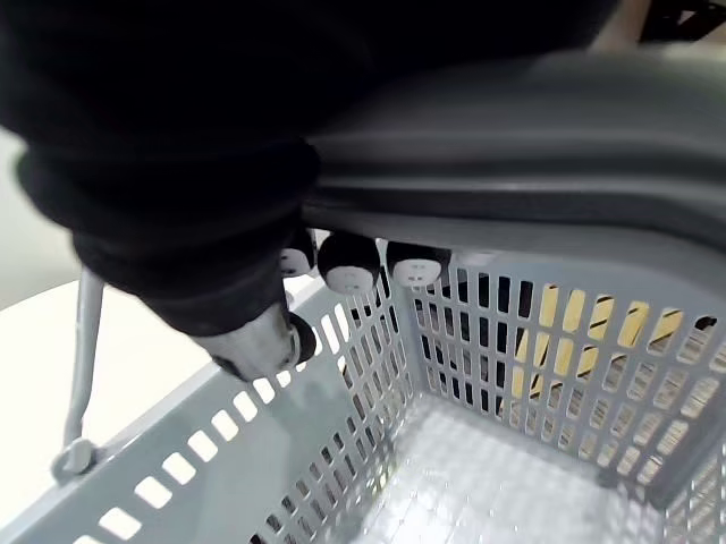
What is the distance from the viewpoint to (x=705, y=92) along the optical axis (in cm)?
4.0

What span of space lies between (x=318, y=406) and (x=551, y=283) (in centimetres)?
17.1

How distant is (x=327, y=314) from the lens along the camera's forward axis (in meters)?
0.237

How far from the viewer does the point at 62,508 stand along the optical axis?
0.124 m

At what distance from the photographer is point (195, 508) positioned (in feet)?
0.560

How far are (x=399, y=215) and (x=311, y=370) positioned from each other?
161mm

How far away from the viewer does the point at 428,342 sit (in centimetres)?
31.9

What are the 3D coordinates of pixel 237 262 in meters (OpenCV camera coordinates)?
(-0.021, -0.004, 0.061)

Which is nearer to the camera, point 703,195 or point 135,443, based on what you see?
point 703,195

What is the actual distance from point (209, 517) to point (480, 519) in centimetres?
19.9

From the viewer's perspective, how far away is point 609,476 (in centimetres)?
26.1

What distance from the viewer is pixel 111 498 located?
0.452 feet

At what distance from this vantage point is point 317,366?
0.219 meters

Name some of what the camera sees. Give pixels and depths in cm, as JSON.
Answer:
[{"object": "wide grey handle", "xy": [509, 125], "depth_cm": 5.0}]

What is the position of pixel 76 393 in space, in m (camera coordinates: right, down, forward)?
(-0.131, 0.051, 0.159)

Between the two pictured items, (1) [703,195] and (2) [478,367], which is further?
(2) [478,367]

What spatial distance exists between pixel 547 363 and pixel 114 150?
284 millimetres

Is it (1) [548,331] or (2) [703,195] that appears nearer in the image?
(2) [703,195]
